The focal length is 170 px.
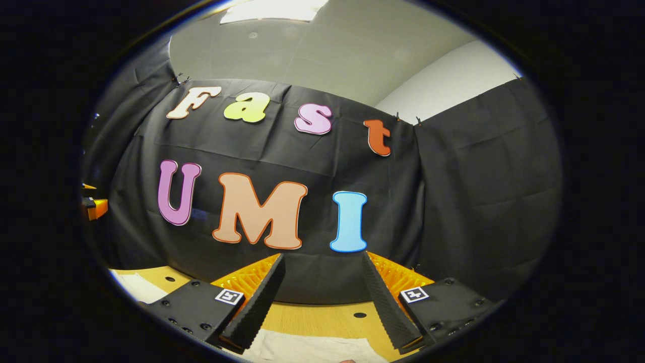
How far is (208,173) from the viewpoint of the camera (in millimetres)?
490

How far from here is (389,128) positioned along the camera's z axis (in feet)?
2.984

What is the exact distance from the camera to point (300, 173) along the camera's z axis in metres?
0.624

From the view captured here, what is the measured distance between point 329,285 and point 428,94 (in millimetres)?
2171

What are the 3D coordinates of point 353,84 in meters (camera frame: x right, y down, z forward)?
(0.438, -1.639, 1.876)

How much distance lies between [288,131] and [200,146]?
378 mm

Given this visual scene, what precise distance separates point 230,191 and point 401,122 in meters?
1.153

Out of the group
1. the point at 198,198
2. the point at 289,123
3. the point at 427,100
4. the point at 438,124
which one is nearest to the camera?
the point at 198,198

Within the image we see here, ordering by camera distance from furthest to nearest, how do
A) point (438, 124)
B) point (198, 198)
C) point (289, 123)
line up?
1. point (438, 124)
2. point (289, 123)
3. point (198, 198)

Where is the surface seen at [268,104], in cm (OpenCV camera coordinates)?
(-24.5, -41.2, 61.2)

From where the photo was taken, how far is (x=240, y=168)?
542 millimetres

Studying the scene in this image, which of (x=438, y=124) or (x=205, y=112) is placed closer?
(x=205, y=112)

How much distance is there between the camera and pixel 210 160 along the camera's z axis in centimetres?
49.4

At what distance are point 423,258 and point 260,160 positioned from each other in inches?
42.39

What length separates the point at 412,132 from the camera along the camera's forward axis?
1051mm

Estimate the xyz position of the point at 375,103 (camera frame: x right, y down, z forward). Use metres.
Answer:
(0.857, -1.551, 2.265)

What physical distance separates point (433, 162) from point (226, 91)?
1334mm

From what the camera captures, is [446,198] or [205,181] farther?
[446,198]

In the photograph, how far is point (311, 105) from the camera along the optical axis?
0.695m

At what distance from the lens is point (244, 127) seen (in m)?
0.561

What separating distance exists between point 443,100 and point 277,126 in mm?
1658

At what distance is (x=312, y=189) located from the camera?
63.4 cm

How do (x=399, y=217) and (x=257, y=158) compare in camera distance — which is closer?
(x=257, y=158)
